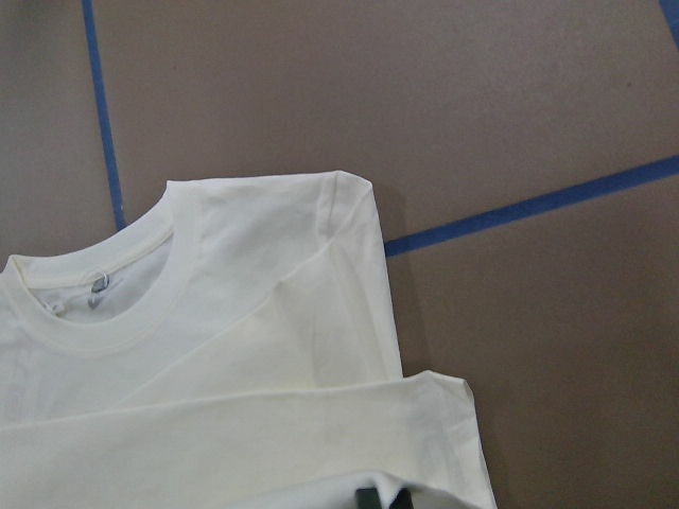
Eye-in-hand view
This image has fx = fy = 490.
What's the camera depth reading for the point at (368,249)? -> 31.2cm
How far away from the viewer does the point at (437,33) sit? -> 32.1cm
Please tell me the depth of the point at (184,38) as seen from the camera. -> 38.9cm
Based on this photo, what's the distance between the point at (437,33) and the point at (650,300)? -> 20.7cm
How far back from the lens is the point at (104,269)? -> 37.2cm
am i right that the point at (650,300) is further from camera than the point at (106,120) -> No
